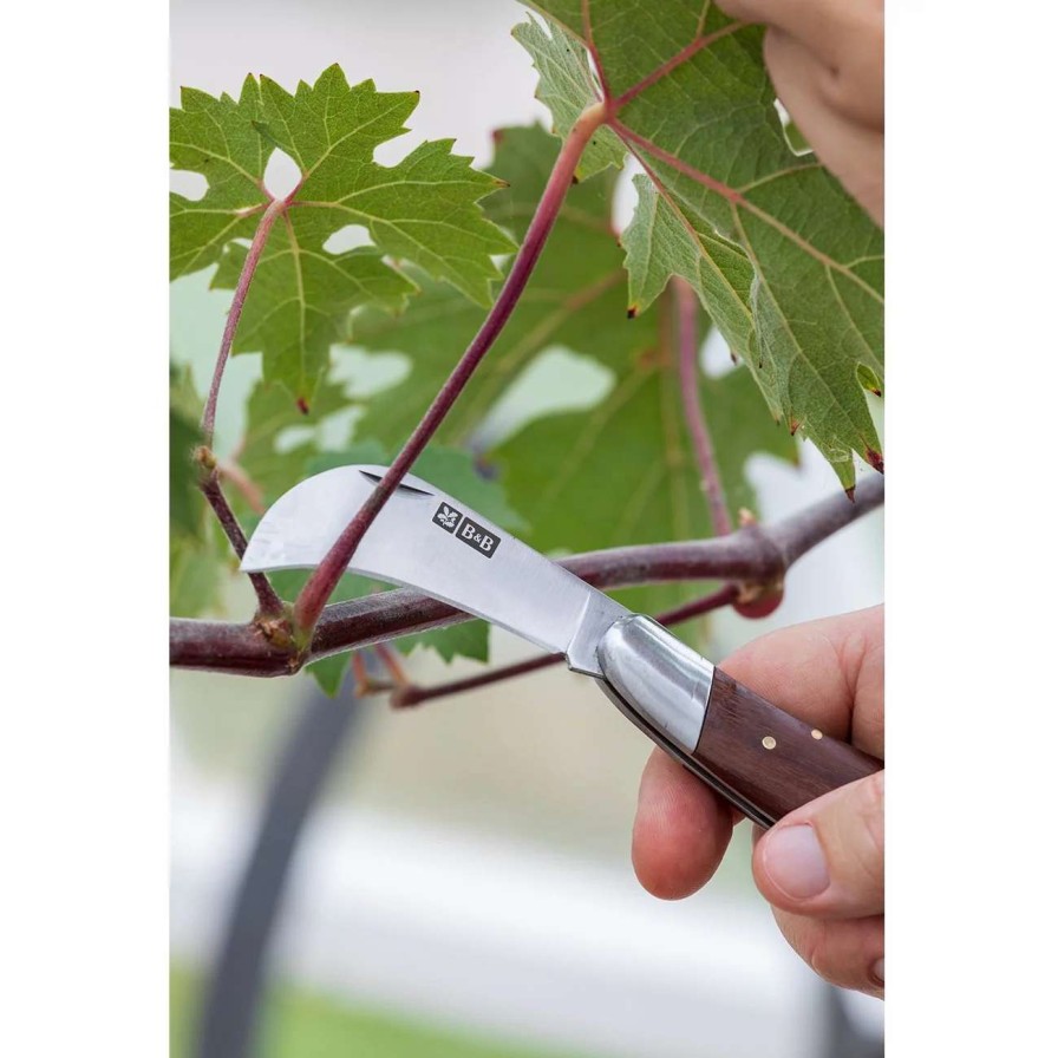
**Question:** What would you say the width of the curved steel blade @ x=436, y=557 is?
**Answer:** about 1.9 cm

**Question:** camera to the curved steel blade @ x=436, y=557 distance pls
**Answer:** about 35.3 cm

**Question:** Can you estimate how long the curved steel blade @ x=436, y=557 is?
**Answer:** about 7.0 cm

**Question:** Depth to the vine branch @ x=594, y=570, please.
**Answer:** about 37.1 cm

